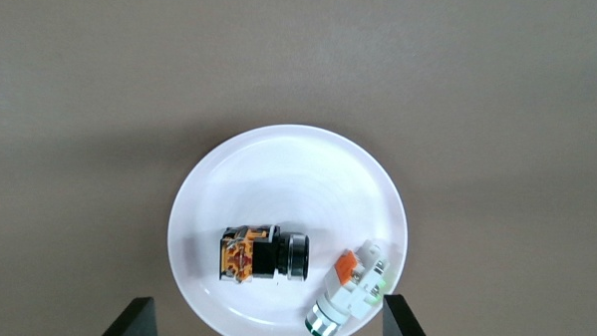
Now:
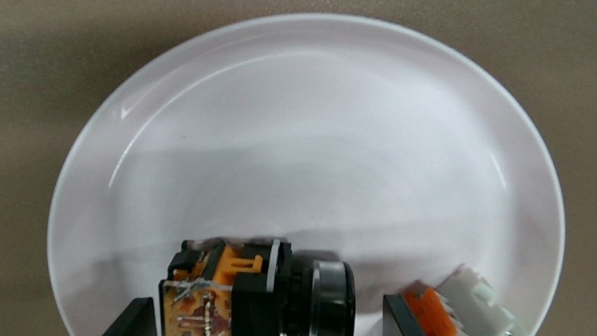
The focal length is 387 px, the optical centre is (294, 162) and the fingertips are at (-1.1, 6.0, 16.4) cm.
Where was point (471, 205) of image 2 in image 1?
[367, 207]
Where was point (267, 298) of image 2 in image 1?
[269, 245]
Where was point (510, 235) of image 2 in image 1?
[387, 222]
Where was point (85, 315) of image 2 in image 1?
[179, 263]
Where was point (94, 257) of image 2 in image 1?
[183, 235]
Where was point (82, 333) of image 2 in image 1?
[177, 273]
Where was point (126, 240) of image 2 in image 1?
[199, 227]
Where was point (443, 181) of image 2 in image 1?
[352, 196]
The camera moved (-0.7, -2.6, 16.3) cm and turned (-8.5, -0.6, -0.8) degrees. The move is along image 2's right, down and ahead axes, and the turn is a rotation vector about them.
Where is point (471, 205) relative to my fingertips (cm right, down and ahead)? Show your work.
In image 1: (367, 207)
Lens distortion: small
Corrected for the turn = (367, 207) rotated by (8.5, 0.6, 0.8) degrees = (371, 150)
Disparity in x = 371 − 471 = -100 px
Pixels from centre = 371 − 294 = 77 px
Depth = (focal length × move right − pixels from centre × move ahead) / disparity = (387 × (-0.7) − 77 × 16.3) / (-100) = (-270.9 − 1255.1) / (-100) = -1526 / (-100) = 15.3 cm
Right of the camera = (x − centre x) × depth / focal length = (471 − 294) × 15.3 / 387 = 7.0 cm
Down from the camera = (y − centre y) × depth / focal length = (205 − 162) × 15.3 / 387 = 1.7 cm
From the fingertips = (right, down, depth) − fingertips = (7.0, 1.7, 15.3) − (-1.1, 6.0, 16.4) = (8.1, -4.3, -1.1) cm
Would the fingertips close on that exact spot? no
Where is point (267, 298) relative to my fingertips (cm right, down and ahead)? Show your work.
In image 1: (269, 245)
Lens distortion: small
Corrected for the turn = (269, 245) rotated by (8.5, 0.6, 0.8) degrees = (273, 186)
Disparity in y = 186 − 298 = -112 px
Pixels from centre = 186 − 162 = 24 px
Depth = (focal length × move down − pixels from centre × move ahead) / disparity = (387 × (-2.6) − 24 × 16.3) / (-112) = (-1006.2 − 391.2) / (-112) = -1397.4 / (-112) = 12.5 cm
Right of the camera = (x − centre x) × depth / focal length = (267 − 294) × 12.5 / 387 = -0.9 cm
Down from the camera = (y − centre y) × depth / focal length = (298 − 162) × 12.5 / 387 = 4.4 cm
From the fingertips = (right, down, depth) − fingertips = (-0.9, 4.4, 12.5) − (-1.1, 6.0, 16.4) = (0.2, -1.6, -3.9) cm
Would the fingertips close on that exact spot? no
